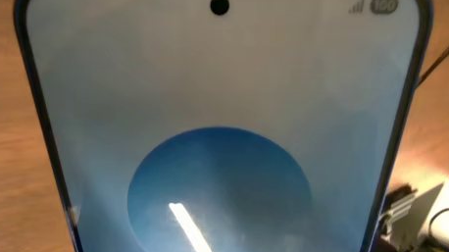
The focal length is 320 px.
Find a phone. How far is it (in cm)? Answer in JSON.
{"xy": [224, 100], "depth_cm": 6.4}
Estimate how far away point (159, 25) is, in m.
0.058
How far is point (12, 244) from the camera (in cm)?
23.2
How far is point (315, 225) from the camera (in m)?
0.076
